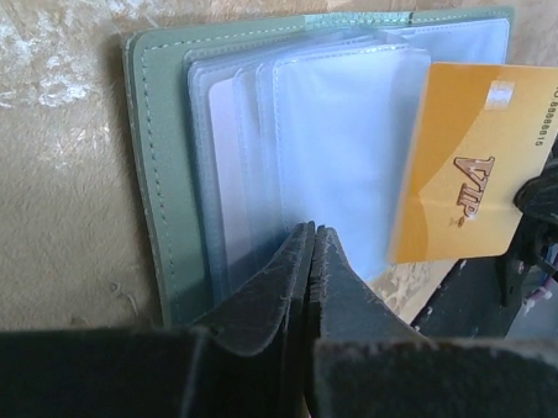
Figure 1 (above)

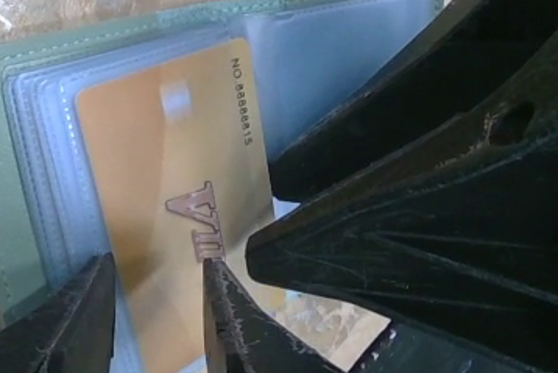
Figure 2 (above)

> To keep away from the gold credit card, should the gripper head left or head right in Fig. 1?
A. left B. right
A
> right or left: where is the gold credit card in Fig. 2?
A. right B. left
B
